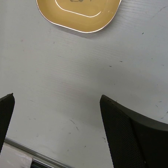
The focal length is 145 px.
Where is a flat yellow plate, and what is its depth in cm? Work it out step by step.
Location: (79, 9)
Edges: (40, 11), (116, 11)
Apparent span = 116 - 40 = 76 px
Actual span ≈ 13.0 cm
Distance from the camera = focal length × actual span / apparent span = 145 × 13.0 / 76 = 24.8 cm
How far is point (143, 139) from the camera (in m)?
0.069
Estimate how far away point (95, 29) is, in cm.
24.6
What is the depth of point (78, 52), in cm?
30.2
